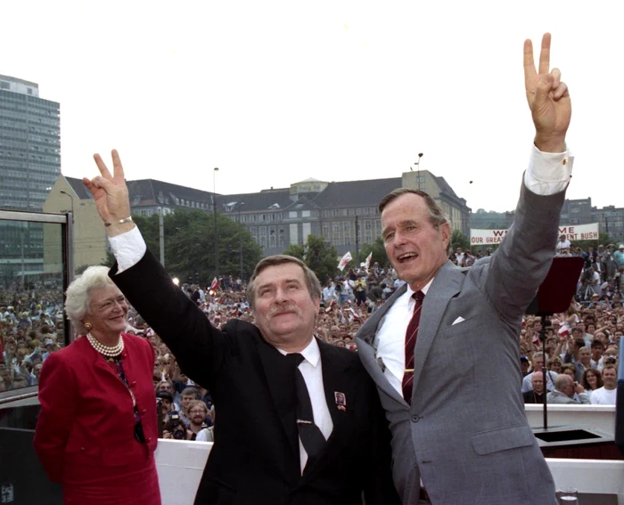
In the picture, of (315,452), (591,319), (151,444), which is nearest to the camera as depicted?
(315,452)

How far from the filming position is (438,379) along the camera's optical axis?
2.29 m

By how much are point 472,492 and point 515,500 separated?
0.15m

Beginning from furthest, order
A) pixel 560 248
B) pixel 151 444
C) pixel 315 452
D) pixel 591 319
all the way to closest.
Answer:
pixel 560 248 → pixel 591 319 → pixel 151 444 → pixel 315 452

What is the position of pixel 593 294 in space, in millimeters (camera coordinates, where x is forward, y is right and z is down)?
(18250, 8258, 1230)

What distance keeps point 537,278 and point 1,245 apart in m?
2.91

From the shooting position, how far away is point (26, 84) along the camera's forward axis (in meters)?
75.2

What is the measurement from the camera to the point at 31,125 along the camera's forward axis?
78562 millimetres

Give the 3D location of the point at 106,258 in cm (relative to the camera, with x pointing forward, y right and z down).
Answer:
(6569, -2172, 66)

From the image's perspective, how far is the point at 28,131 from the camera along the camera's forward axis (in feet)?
261

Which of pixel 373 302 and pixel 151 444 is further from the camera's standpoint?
pixel 373 302

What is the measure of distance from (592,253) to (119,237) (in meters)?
21.2

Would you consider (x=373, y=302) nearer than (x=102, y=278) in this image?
No

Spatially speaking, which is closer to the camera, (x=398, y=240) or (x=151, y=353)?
(x=398, y=240)

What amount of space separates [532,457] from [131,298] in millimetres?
1521

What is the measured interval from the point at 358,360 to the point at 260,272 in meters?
0.55

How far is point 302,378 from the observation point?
7.72 feet

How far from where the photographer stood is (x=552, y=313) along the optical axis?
4.66 m

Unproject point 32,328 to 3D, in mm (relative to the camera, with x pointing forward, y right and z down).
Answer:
(3859, -1735, 471)

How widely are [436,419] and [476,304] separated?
45 cm

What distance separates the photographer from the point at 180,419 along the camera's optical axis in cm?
656

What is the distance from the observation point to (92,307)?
3.25 metres

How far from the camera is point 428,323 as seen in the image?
236cm
